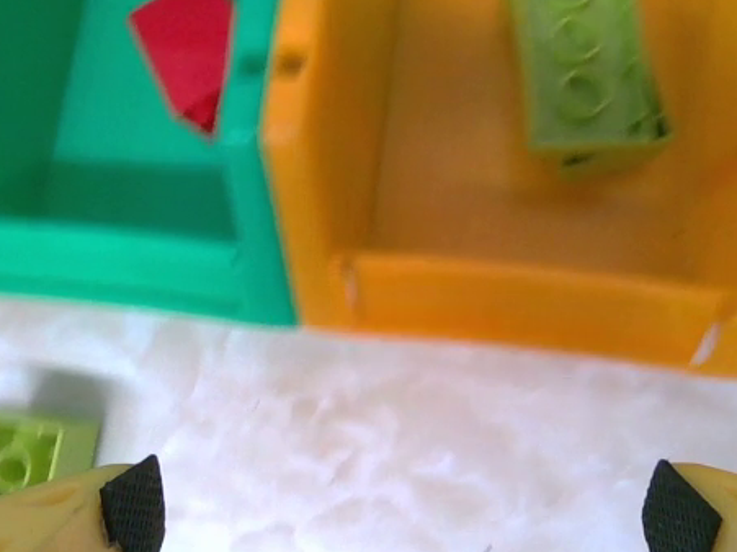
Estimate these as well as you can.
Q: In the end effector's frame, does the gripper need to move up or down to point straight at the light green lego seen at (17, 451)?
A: down
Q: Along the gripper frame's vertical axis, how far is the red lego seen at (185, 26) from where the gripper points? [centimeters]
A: up: 5
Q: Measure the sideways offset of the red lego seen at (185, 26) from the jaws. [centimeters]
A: left: 6
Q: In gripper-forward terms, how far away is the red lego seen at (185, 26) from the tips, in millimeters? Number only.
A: 137
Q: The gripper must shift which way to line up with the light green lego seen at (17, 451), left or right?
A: left
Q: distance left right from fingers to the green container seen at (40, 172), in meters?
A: left: 0.13
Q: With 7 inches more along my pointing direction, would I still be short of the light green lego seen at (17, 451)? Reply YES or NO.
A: NO
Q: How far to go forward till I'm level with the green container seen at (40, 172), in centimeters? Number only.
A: 15
